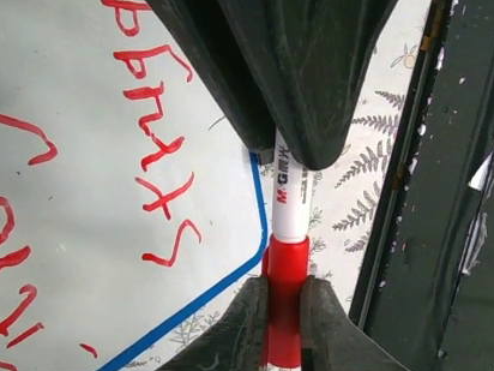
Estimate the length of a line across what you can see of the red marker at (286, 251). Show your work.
Actual size ≈ 1.1 cm
Edges: (267, 250), (308, 253)
Size in pixels = √((308 − 267)² + (253 − 250)²) = 41 px
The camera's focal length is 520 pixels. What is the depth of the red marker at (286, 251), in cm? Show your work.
Distance from the camera = focal length × actual size ÷ size in pixels = 520 × 1.1 ÷ 41 = 14.0 cm
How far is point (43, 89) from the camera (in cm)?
18.5
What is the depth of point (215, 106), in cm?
27.6
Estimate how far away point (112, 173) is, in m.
0.214
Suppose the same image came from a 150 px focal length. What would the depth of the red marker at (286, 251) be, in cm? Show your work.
Distance from the camera = focal length × actual size ÷ size in pixels = 150 × 1.1 ÷ 41 = 4.0 cm
